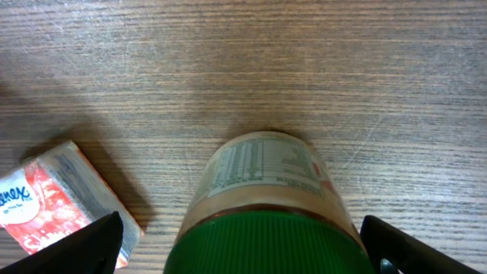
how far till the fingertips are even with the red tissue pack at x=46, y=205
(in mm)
24

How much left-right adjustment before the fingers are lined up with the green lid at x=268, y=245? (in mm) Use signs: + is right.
+7

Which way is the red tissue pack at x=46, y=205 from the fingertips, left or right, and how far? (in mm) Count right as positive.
-97

